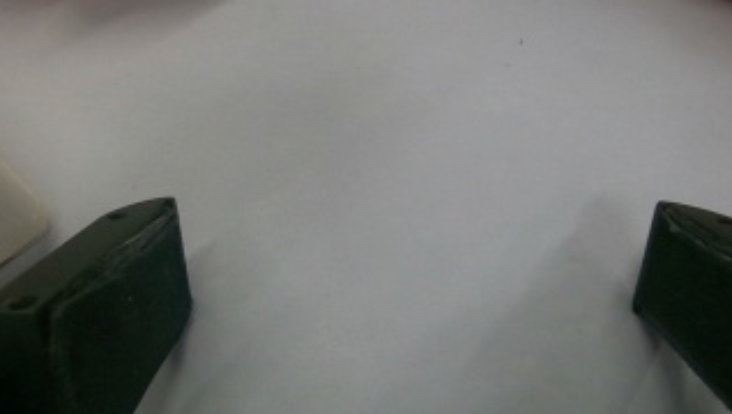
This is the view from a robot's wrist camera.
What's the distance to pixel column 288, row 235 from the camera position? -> 106 millimeters
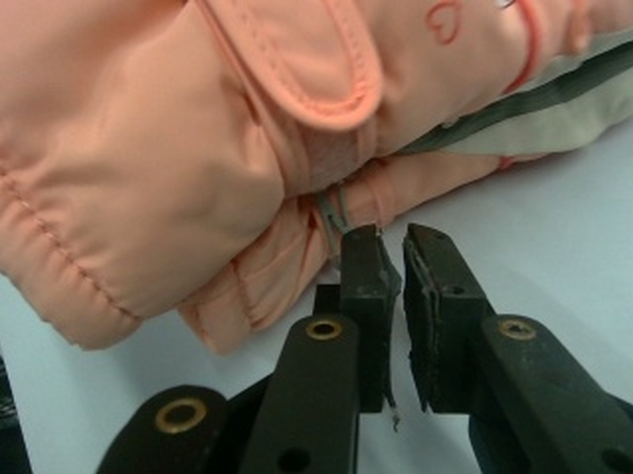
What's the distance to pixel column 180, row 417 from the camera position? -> 58 millimeters
